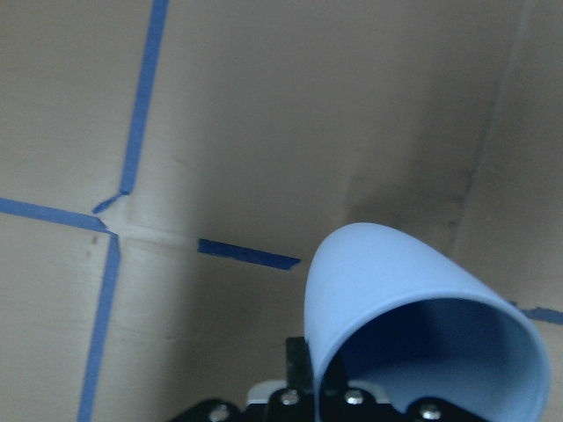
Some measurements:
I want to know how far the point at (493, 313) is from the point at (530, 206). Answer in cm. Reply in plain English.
Roughly 16.9 centimetres in a straight line.
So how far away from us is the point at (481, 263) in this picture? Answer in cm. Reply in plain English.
29.9 centimetres or so.
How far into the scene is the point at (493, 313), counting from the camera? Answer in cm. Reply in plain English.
It's 16.2 centimetres away.
